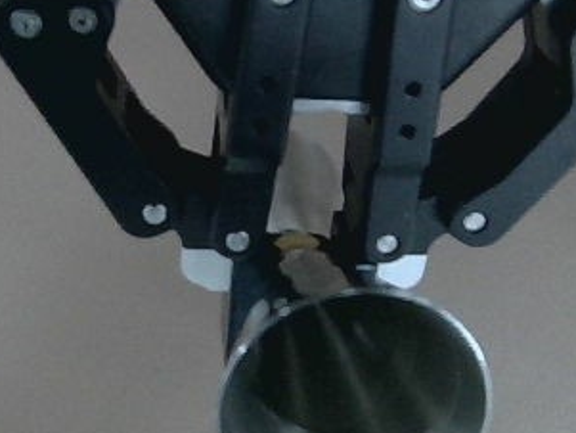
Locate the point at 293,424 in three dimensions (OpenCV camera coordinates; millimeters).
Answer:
(1, 38, 163)

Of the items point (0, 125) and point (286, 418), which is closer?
point (286, 418)

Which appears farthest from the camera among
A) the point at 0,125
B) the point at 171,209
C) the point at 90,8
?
the point at 0,125

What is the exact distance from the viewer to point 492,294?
1.497 feet

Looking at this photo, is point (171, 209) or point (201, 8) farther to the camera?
point (171, 209)

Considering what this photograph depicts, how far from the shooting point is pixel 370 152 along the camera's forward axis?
168 millimetres

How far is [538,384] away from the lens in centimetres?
46.3

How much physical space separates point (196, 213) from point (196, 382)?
29.7cm

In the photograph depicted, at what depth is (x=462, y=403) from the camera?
0.488 ft

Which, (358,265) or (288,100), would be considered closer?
(288,100)

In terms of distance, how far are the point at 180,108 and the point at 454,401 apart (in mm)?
310

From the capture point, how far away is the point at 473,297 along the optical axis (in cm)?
45.6

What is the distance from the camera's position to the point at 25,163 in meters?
0.437

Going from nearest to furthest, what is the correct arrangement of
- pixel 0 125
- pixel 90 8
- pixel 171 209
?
pixel 90 8, pixel 171 209, pixel 0 125

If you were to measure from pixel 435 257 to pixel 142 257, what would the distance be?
14.8 centimetres

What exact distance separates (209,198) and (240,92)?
0.027m

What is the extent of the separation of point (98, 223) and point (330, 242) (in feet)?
0.876

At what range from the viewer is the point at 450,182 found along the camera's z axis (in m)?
0.180

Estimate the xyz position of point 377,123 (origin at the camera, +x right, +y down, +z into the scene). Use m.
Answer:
(0.016, -0.017, 0.161)

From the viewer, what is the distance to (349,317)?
16.8 centimetres

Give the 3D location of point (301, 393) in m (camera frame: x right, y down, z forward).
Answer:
(0.002, 0.033, 0.167)

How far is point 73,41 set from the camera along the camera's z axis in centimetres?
14.8

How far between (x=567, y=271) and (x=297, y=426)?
32.5 cm
